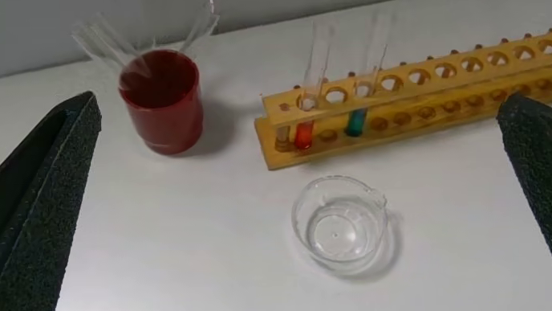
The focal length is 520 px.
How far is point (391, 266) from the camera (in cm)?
49.5
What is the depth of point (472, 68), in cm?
52.6
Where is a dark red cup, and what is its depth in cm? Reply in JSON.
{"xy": [160, 92], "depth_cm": 56.5}
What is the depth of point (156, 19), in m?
0.652
